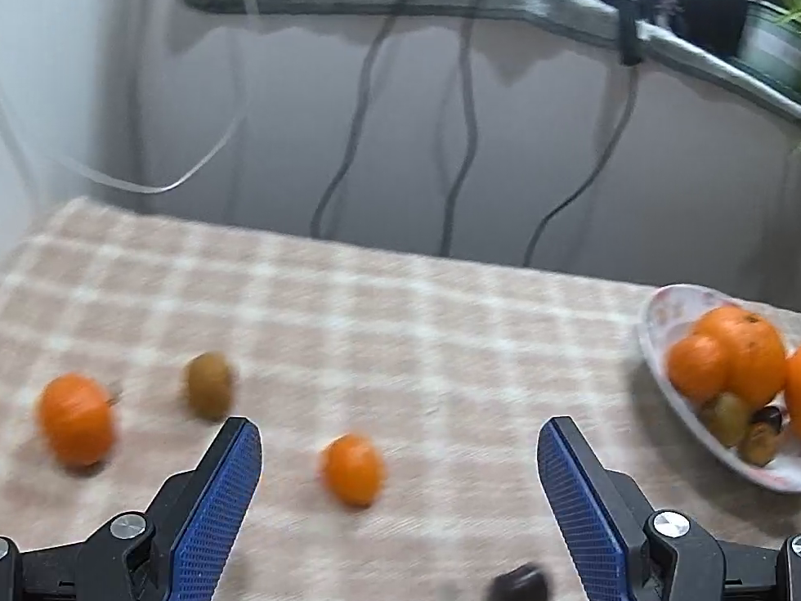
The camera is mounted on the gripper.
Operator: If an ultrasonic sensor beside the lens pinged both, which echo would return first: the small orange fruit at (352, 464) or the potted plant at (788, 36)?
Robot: The small orange fruit.
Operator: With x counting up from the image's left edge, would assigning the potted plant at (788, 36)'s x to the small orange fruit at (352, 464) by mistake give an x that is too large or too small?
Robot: Too large.
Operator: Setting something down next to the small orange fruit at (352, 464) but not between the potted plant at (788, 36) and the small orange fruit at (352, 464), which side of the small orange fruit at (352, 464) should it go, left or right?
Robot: Left.
